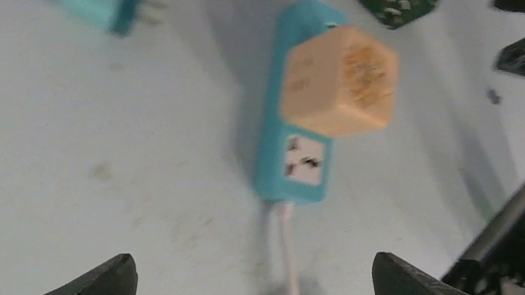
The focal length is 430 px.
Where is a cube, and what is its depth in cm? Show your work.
Position in the image: (339, 71)
Endpoints: (332, 136), (347, 25)
Span in the image = sqrt((347 - 332)^2 + (136 - 25)^2) = 112 px
Real span ≈ 7.3 cm
Distance = focal length * real span / span in the image = 430 * 7.3 / 112 = 28.0 cm
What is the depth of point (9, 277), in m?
0.250
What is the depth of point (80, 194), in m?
0.271
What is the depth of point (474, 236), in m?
0.476
